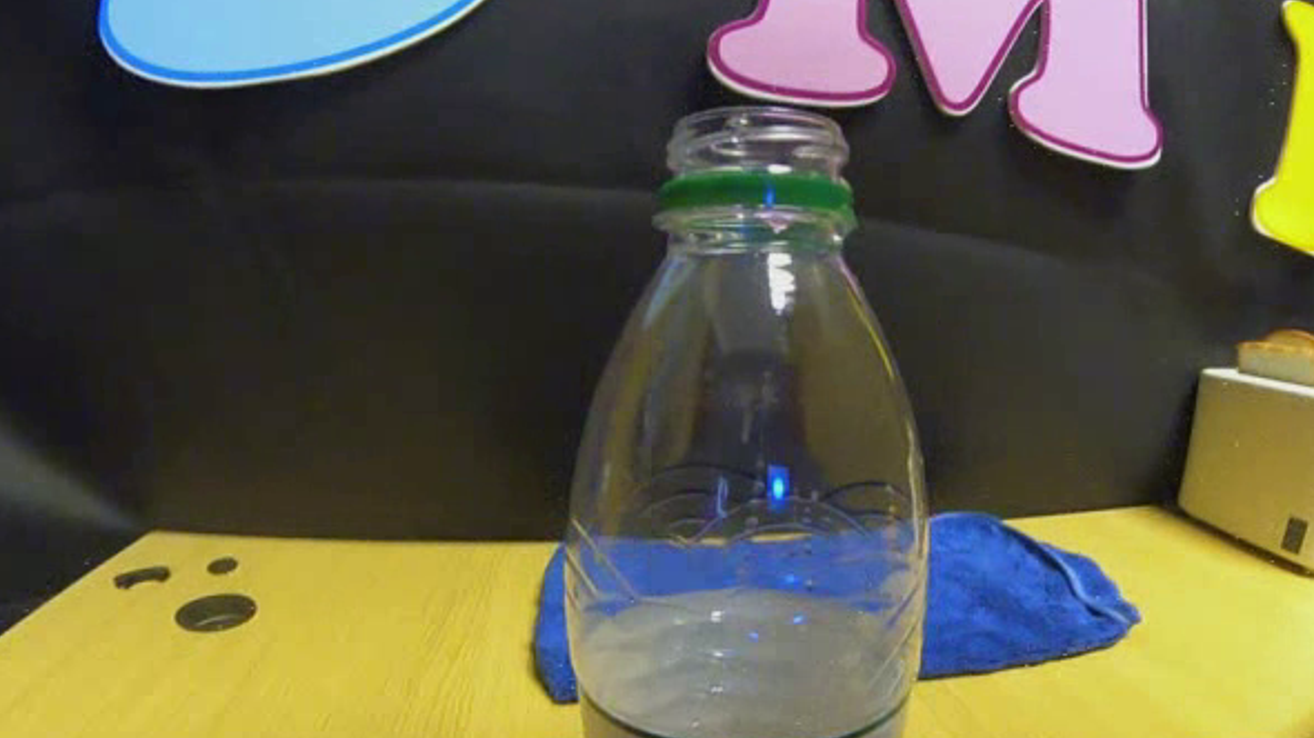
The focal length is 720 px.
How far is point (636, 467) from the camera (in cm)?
10.0
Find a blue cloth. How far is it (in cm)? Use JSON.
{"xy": [1023, 599], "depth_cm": 39.1}
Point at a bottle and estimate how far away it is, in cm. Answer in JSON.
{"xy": [748, 536], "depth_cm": 9.6}
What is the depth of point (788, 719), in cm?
9.5
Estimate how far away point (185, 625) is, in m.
0.30
